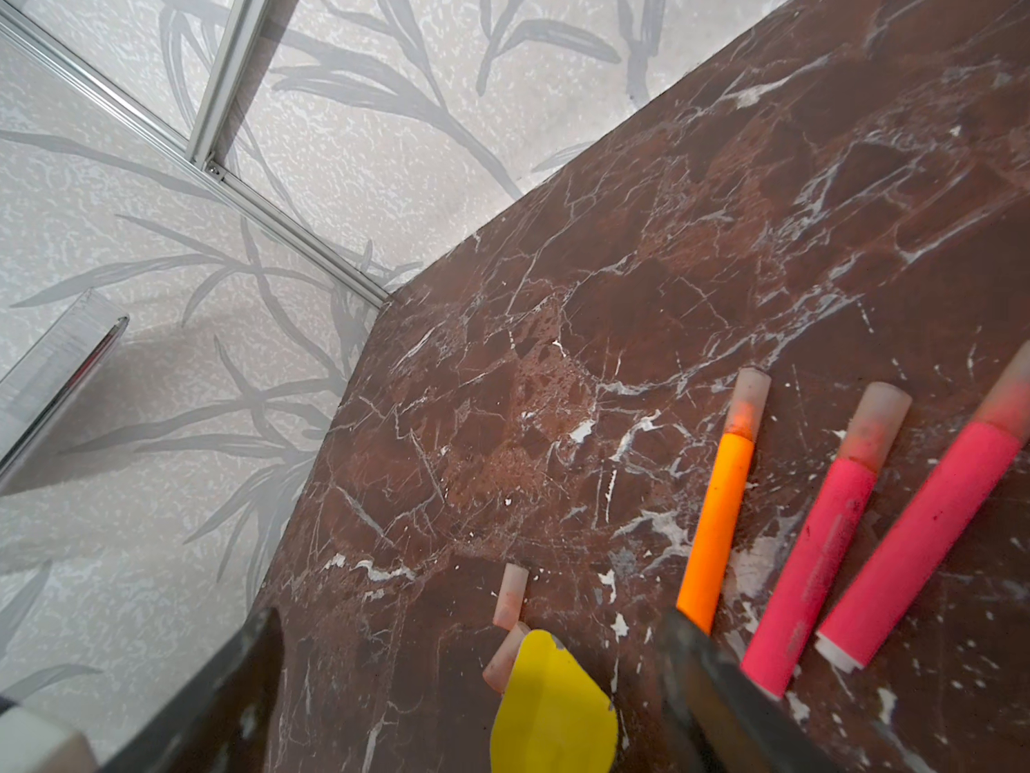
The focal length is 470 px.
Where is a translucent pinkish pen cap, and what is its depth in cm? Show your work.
Location: (876, 420)
Endpoints: (857, 462), (892, 385)
Size in the image = √((892 − 857)² + (462 − 385)²) = 85 px
Actual size ≈ 3.5 cm
Depth = focal length × actual size ÷ size in the image = 470 × 3.5 ÷ 85 = 19.4 cm
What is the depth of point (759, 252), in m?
0.299
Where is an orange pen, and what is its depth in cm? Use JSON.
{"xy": [697, 598], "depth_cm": 21.5}
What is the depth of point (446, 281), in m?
0.710
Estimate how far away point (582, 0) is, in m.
0.489
